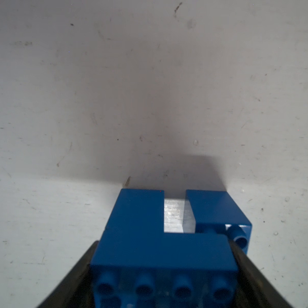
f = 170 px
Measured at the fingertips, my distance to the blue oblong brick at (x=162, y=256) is 0.028 m.
